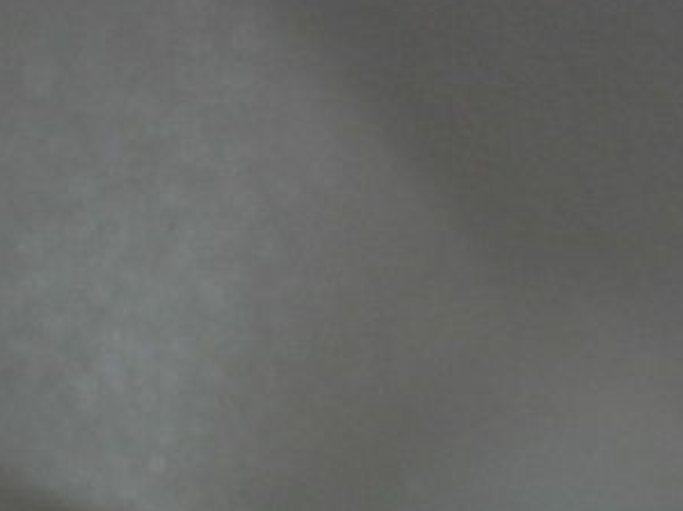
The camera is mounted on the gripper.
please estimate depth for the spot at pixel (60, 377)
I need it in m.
0.063 m
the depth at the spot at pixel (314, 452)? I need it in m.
0.070 m
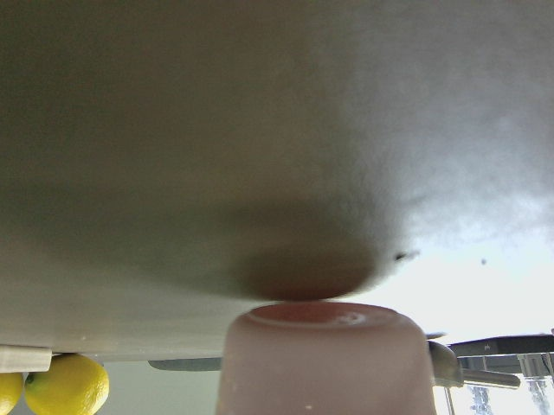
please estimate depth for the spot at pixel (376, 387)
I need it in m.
0.091 m
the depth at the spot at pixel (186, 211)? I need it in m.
0.057 m
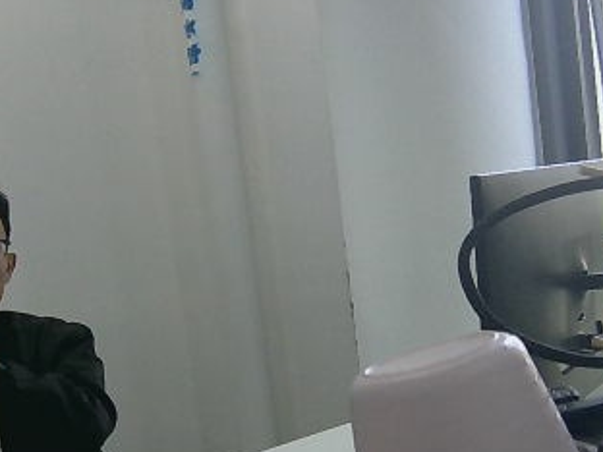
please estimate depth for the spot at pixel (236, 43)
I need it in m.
2.757 m
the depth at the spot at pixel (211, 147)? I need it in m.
2.740 m
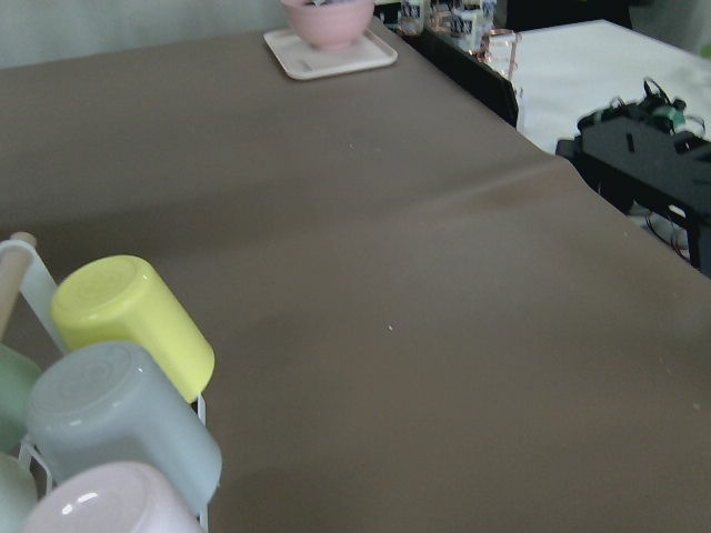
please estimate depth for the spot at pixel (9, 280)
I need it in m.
0.270 m
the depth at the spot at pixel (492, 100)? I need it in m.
0.790 m
